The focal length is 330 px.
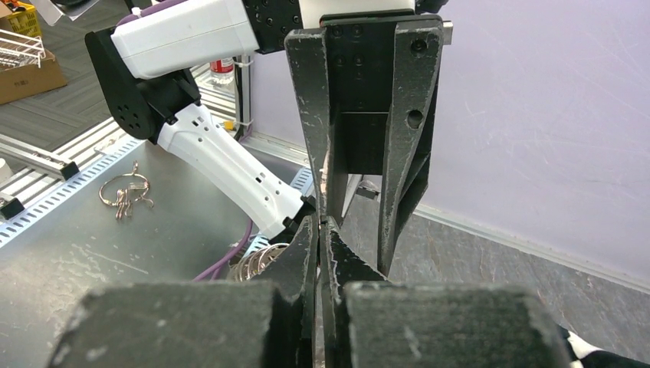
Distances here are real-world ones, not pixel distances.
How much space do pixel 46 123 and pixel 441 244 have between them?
7.448 feet

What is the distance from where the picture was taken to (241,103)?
729 mm

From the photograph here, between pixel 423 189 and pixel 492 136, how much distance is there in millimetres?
472

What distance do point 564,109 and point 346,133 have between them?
51.1 cm

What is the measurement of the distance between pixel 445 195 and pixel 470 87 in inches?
9.78

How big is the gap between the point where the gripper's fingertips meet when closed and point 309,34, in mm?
91

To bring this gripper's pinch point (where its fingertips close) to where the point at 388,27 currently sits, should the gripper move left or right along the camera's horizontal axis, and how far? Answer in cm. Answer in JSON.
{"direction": "right", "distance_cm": 3.3}

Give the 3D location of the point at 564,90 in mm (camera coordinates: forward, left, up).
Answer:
(519, -381, 149)

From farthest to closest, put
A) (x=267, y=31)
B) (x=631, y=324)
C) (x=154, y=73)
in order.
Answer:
(x=631, y=324), (x=154, y=73), (x=267, y=31)

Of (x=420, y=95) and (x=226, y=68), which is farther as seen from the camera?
(x=226, y=68)

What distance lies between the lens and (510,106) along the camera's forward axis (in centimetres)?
56.2

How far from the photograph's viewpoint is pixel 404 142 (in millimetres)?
165

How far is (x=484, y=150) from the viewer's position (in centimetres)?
62.7

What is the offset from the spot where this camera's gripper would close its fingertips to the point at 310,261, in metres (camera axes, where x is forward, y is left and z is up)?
(-0.057, 0.002, -0.005)

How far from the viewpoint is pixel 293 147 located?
2.522 ft

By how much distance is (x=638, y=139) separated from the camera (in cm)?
52.6

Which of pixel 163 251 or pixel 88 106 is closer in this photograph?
pixel 163 251

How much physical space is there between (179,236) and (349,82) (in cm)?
48.0

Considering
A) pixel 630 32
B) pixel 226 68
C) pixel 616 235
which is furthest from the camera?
pixel 226 68

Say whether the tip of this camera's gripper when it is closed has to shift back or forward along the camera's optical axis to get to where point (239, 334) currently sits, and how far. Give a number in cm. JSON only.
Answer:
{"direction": "back", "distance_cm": 11.9}

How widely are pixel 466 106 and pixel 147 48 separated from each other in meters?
0.50

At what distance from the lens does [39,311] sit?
0.44 m

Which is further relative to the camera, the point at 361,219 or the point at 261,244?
the point at 361,219

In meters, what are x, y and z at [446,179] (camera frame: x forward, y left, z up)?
(0.695, -0.259, 0.011)

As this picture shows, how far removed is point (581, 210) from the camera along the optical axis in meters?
0.64

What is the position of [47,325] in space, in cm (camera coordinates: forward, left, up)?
(43.3, 36.4, -18.5)

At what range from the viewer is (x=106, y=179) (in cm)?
62.5
